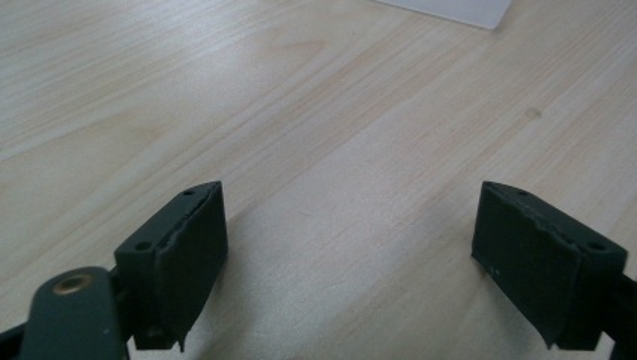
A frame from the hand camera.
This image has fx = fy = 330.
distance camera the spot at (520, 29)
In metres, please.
Roughly 0.156 metres.
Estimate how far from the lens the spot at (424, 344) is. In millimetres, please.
Roughly 90 millimetres.
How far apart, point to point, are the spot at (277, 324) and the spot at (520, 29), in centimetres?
Roughly 17.1 centimetres.
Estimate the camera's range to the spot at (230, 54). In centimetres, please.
Roughly 14.6 centimetres.
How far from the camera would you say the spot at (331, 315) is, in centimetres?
Roughly 9.3 centimetres.
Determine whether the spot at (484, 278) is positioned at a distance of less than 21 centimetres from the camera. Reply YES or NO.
YES.
